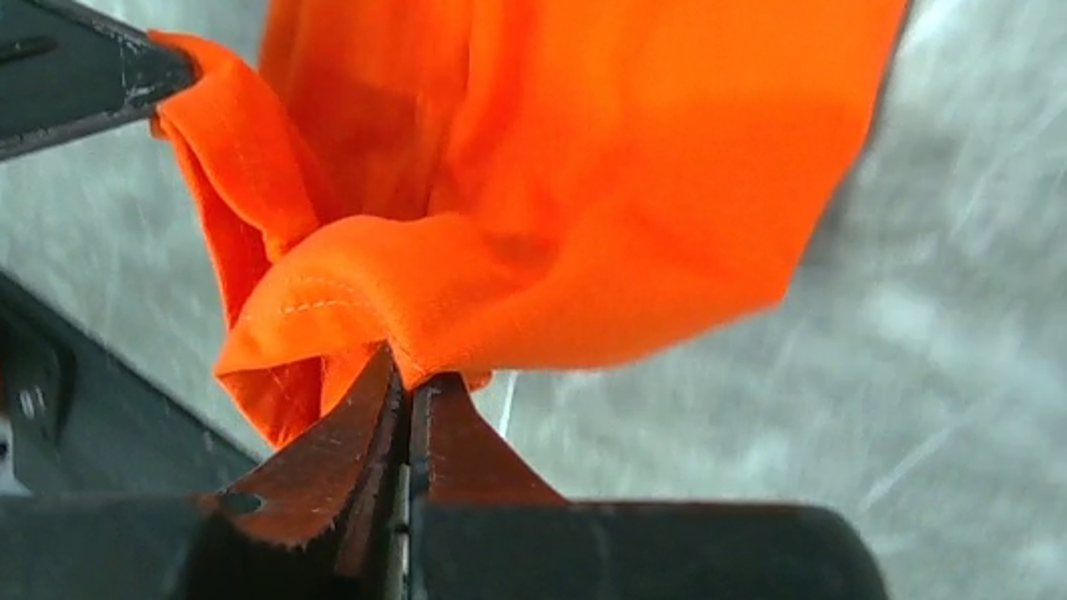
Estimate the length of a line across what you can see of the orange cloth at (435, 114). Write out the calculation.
Actual size ≈ 18.2 cm
Edge pixels: (161, 114), (869, 114)
Size in the image = 869 - 161 = 708 px
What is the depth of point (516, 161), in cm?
24.8
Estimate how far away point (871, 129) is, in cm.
19.8
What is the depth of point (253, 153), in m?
0.21
